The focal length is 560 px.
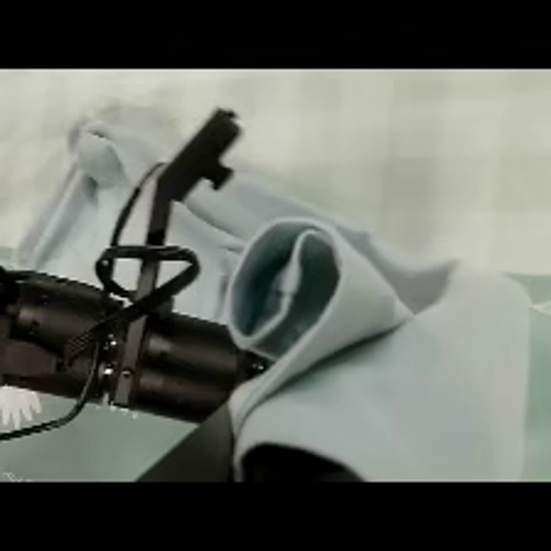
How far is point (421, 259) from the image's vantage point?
39.7 centimetres

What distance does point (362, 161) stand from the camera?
1.397 ft

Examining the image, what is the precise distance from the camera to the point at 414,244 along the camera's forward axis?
15.78 inches

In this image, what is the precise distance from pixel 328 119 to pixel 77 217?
0.845 feet

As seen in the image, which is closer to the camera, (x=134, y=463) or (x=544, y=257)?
(x=544, y=257)

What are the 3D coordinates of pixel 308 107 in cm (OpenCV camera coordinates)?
(5.6, -16.0, 45.3)

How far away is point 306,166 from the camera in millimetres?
451

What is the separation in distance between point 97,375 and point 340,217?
0.729ft

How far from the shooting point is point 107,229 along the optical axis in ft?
1.739

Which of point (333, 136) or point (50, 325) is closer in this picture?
point (50, 325)

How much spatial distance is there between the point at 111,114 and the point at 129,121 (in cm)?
2.8

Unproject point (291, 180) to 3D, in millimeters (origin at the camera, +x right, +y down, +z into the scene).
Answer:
(42, -102, 456)

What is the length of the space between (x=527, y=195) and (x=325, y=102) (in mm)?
169

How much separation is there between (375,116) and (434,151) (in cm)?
5.4

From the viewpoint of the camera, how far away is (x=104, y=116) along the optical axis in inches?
22.56

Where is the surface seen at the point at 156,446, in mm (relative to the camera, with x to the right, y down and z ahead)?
(-73, 124, 497)

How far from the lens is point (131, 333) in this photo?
12.35 inches

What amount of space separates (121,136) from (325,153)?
0.205m

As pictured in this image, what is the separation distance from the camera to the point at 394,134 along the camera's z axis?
414 millimetres

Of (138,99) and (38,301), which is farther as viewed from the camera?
(138,99)

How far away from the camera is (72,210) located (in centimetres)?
54.7
